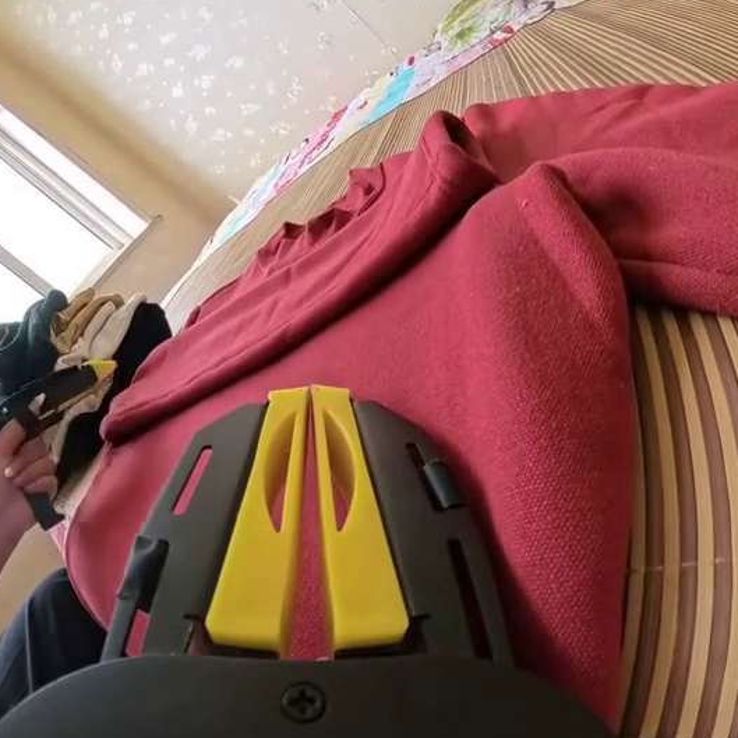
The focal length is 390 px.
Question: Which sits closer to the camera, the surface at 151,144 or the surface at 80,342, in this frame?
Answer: The surface at 80,342.

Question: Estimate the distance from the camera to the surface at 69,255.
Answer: 1.87 m.

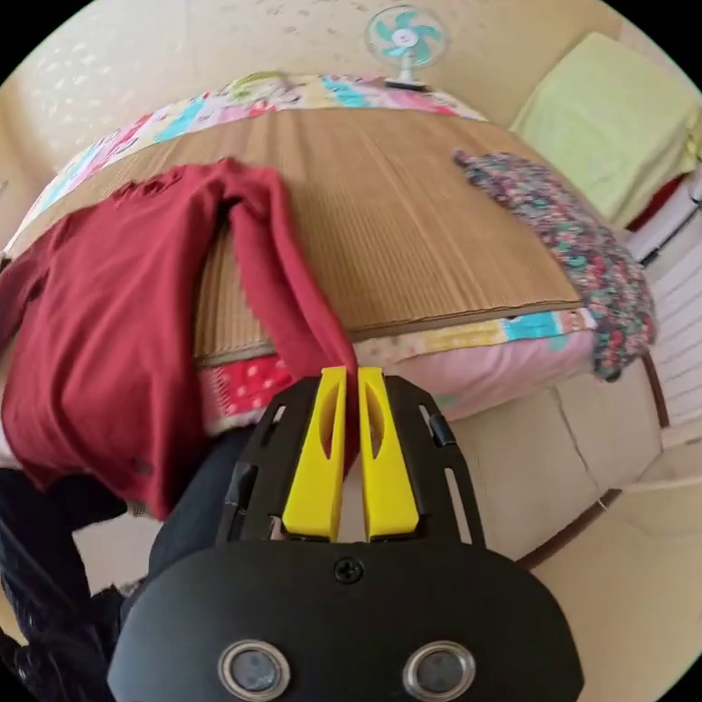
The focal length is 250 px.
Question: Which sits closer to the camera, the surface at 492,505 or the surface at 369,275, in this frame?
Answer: The surface at 369,275.

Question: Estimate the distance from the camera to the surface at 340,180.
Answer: 0.44 m.

